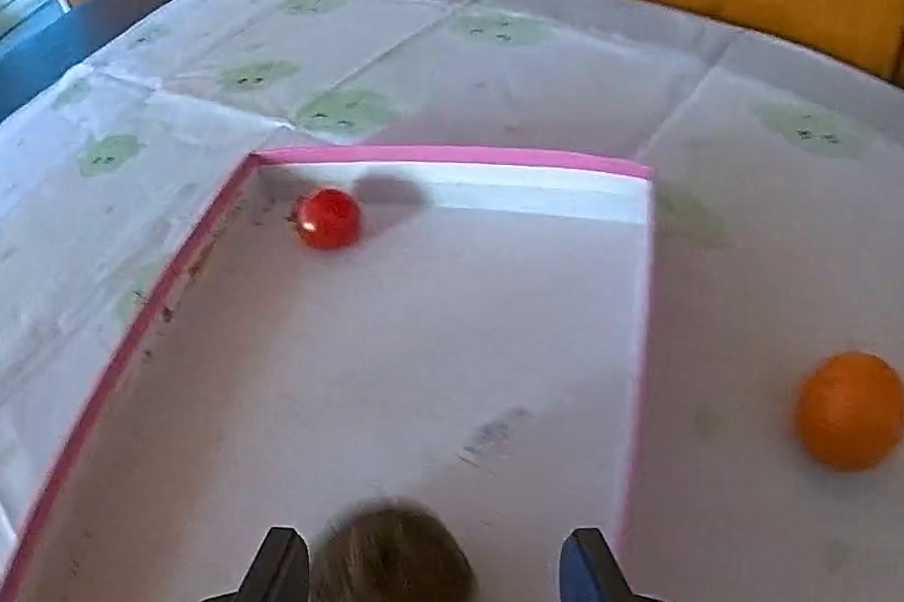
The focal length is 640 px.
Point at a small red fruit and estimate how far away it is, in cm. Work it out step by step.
Position in the image: (329, 219)
Edge pixels: (292, 219), (361, 219)
Apparent size = 361 - 292 = 69 px
True size: about 3.0 cm
Depth = focal length * true size / apparent size = 640 * 3.0 / 69 = 27.8 cm
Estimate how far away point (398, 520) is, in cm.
16.8
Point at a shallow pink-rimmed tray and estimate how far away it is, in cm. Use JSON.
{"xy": [455, 363], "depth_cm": 22.5}
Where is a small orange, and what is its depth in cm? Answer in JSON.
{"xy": [856, 404], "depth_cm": 16.2}
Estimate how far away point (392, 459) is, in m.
0.208
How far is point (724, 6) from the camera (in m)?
0.352
